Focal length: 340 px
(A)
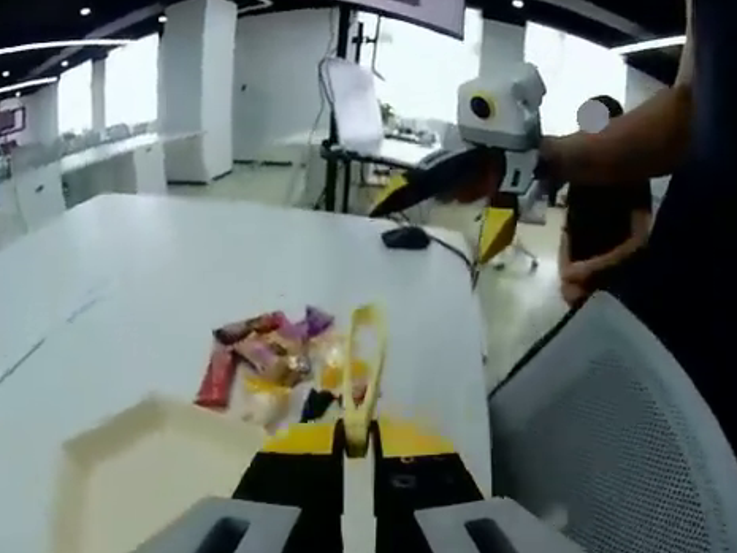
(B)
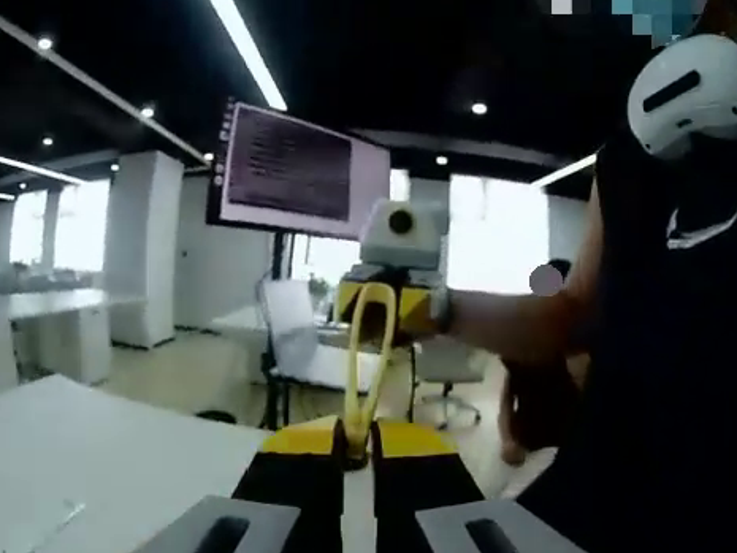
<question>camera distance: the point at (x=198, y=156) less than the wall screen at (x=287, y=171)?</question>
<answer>no</answer>
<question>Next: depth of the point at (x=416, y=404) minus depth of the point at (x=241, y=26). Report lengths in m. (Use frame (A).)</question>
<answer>roughly -3.416 m</answer>
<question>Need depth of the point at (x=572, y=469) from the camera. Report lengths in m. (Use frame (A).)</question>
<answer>roughly 0.207 m</answer>
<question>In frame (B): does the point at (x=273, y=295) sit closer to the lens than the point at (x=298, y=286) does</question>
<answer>yes</answer>
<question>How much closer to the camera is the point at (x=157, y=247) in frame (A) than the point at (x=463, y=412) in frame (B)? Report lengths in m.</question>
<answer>2.092 m</answer>
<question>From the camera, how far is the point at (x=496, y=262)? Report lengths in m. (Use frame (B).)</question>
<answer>roughly 4.607 m</answer>
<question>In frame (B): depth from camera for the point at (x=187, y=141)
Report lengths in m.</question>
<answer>roughly 3.699 m</answer>
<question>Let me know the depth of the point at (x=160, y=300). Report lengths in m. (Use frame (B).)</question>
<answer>roughly 3.791 m</answer>
